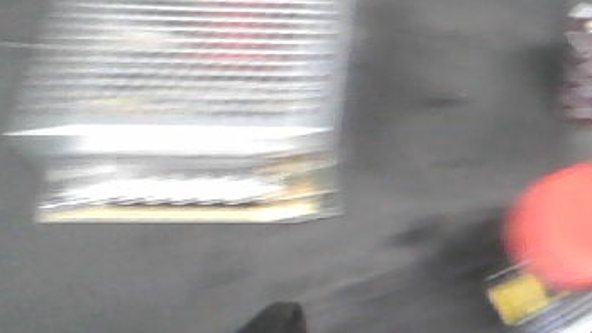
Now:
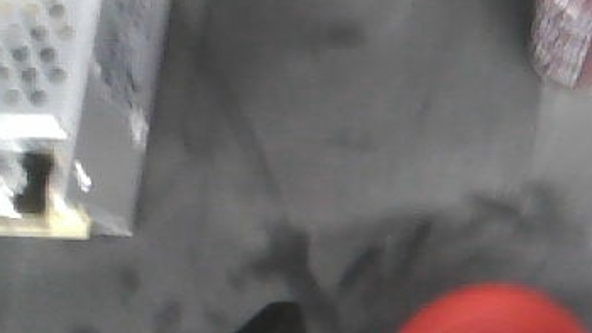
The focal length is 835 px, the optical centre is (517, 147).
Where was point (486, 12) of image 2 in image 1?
[531, 86]
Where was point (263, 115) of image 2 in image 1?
[394, 150]
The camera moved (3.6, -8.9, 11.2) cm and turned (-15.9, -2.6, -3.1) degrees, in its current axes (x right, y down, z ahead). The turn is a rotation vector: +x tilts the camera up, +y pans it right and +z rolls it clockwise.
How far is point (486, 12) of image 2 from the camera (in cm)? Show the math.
In image 1: (531, 86)
Lens distortion: small
Corrected for the turn = (531, 86) rotated by (15.9, 2.6, 3.1) degrees = (581, -156)
Shift in y = -156 - 12 = -168 px
Pixels from centre = -156 - 147 = -303 px
Depth = (focal length * move down - pixels from centre * move ahead) / shift = (835 * (-8.9) - (-303) * 11.2) / (-168) = (-7431.5 - (-3393.6)) / (-168) = -4037.9 / (-168) = 24.0 cm
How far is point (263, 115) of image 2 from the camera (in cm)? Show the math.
In image 1: (394, 150)
Lens distortion: small
Corrected for the turn = (394, 150) rotated by (15.9, 2.6, 3.1) degrees = (435, -93)
Shift in y = -93 - 115 = -208 px
Pixels from centre = -93 - 147 = -240 px
Depth = (focal length * move down - pixels from centre * move ahead) / shift = (835 * (-8.9) - (-240) * 11.2) / (-208) = (-7431.5 - (-2688)) / (-208) = -4743.5 / (-208) = 22.8 cm
